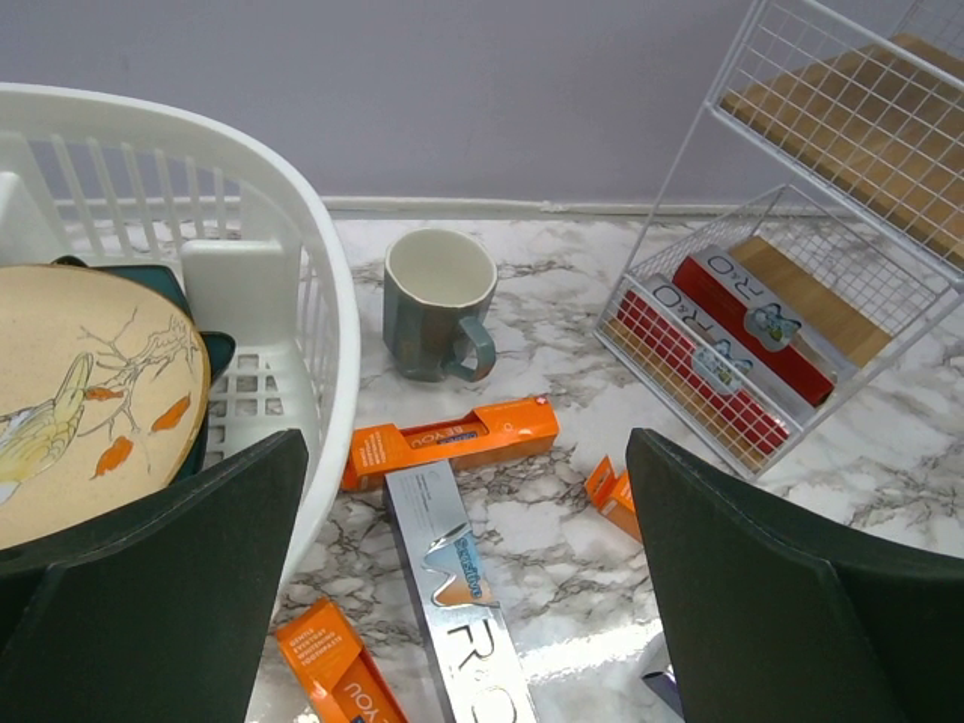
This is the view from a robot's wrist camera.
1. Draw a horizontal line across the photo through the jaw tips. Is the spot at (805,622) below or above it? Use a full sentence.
The spot at (805,622) appears below the jaw tips in the photo.
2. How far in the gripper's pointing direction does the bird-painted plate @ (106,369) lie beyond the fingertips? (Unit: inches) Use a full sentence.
The along-axis distance from the fingertips to the bird-painted plate @ (106,369) works out to 6.2 in.
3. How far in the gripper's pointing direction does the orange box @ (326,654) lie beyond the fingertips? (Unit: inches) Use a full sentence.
The along-axis distance from the fingertips to the orange box @ (326,654) works out to 0.4 in.
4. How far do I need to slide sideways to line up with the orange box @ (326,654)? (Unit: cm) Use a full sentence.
The arm's lateral step to align the jaws with the orange box @ (326,654) is 8.6 cm to the left.
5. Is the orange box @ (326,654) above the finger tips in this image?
No.
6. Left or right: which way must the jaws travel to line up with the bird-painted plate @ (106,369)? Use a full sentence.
To reach the bird-painted plate @ (106,369), the hand has to go left.
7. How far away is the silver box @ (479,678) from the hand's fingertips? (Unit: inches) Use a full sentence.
The gap between the jaw tips and the silver box @ (479,678) is about 9.9 in.
